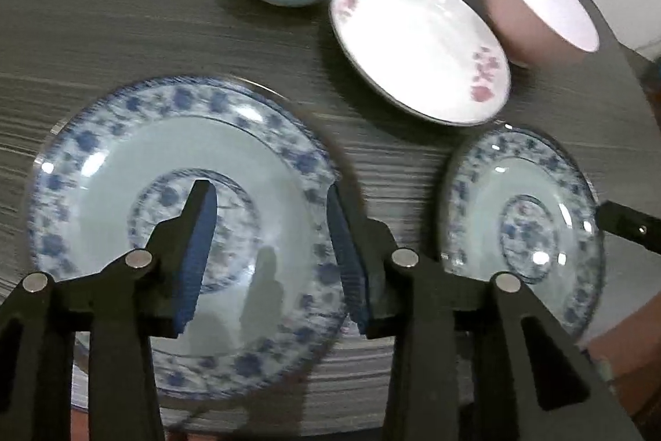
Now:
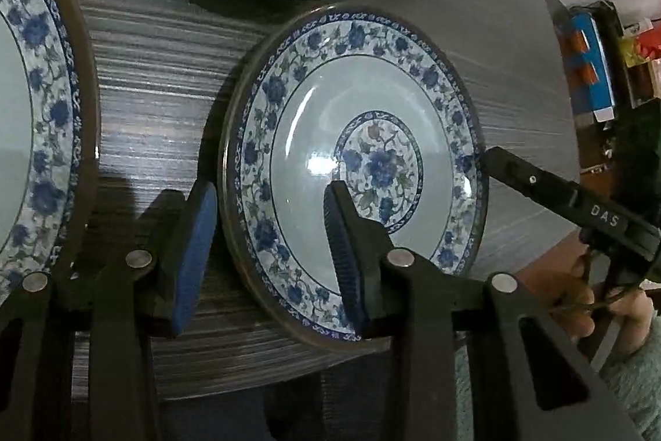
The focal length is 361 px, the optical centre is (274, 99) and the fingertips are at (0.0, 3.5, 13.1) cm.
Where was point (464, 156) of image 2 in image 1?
[584, 217]
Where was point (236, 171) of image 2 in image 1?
[449, 244]
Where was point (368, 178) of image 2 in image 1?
[522, 243]
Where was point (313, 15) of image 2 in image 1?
[476, 136]
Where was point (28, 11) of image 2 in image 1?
[298, 149]
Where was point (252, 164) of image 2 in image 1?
[455, 240]
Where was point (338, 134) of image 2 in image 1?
[499, 214]
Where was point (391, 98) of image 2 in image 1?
[529, 184]
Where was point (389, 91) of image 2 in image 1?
[527, 179]
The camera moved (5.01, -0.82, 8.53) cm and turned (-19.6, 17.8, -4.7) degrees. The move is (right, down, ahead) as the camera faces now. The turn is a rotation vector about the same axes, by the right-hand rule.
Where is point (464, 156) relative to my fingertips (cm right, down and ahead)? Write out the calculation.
In image 1: (584, 217)
Lens distortion: too large to triangulate
Depth by eye ≈ 22.6 cm
Right of the camera ≈ 13.3 cm
Down from the camera ≈ 4.0 cm
Offset = (right, down, depth) - fingertips = (13.3, 4.0, 22.6) - (0.0, 3.5, 13.1) = (13.3, 0.5, 9.5) cm
Between the fingers? no
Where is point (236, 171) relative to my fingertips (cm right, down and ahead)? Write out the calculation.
In image 1: (449, 244)
Lens distortion: too large to triangulate
Depth by eye ≈ 14.2 cm
Right of the camera = (x - centre x) × depth / focal length = (236 - 274) × 14.2 / 361 = -1.5 cm
Down from the camera = (y - centre y) × depth / focal length = (171 - 99) × 14.2 / 361 = 2.8 cm
Offset = (right, down, depth) - fingertips = (-1.5, 2.8, 14.2) - (0.0, 3.5, 13.1) = (-1.5, -0.7, 1.1) cm
Between the fingers? maybe
